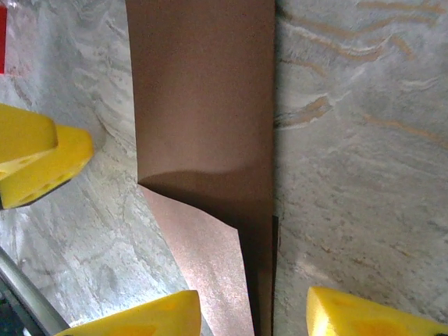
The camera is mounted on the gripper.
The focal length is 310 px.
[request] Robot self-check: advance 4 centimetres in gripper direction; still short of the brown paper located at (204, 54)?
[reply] Yep.
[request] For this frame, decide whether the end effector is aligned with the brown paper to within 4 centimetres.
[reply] Nope.
